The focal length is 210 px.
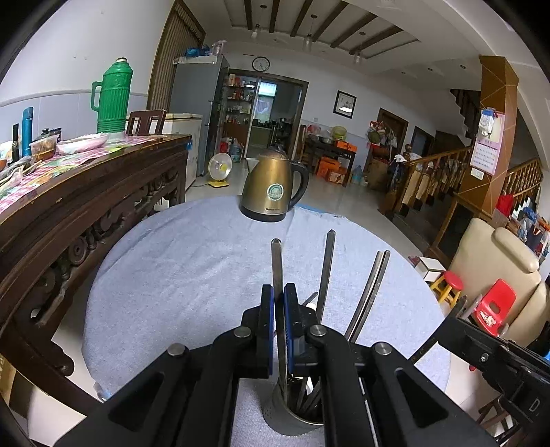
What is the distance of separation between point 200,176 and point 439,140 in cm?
595.5

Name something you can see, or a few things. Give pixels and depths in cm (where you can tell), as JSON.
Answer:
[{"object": "bronze electric kettle", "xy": [273, 185], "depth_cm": 61.2}, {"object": "green thermos", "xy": [112, 96]}, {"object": "grey metal utensil holder", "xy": [288, 413], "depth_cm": 14.9}, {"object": "dark carved wooden sideboard", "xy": [79, 206]}, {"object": "beige armchair", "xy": [495, 272]}, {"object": "upright metal utensil handle", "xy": [277, 261], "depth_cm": 12.4}]

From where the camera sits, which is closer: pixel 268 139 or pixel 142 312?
pixel 142 312

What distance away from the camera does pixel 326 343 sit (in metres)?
0.07

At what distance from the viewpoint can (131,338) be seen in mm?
239

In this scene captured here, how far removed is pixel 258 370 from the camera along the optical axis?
0.07m

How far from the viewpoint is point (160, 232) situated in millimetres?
495

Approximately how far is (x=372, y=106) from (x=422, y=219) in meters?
3.09

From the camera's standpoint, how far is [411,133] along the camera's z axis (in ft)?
13.56

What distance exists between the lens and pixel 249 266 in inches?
18.06

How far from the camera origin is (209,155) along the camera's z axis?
2.90 meters

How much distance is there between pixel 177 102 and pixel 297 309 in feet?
10.14

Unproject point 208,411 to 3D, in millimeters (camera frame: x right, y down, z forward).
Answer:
(-18, 49, 41)

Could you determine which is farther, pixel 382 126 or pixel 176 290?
pixel 382 126

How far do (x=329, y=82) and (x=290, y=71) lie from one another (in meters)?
0.87

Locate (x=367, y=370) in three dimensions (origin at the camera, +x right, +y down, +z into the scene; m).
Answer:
(0.035, 0.050, 0.061)

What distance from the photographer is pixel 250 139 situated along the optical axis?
4617mm
